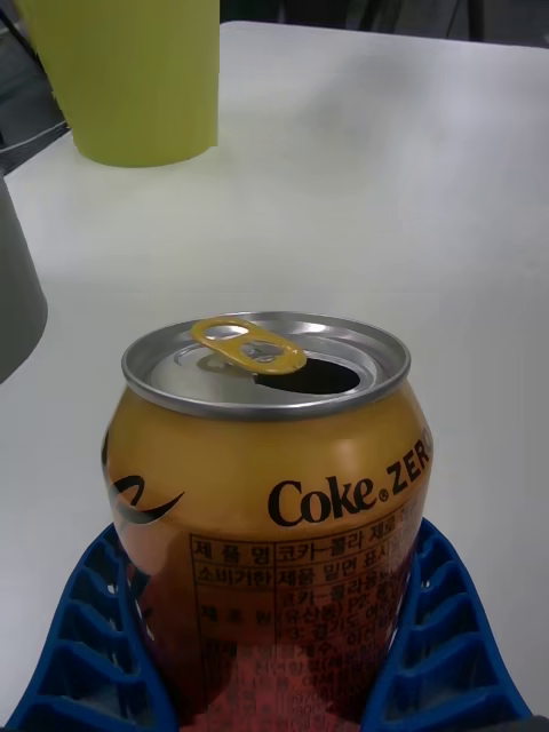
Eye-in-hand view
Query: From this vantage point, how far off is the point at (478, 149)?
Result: Approximately 0.506 m
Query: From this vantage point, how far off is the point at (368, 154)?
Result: Approximately 0.493 m
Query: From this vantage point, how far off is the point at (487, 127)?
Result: Approximately 0.546 m
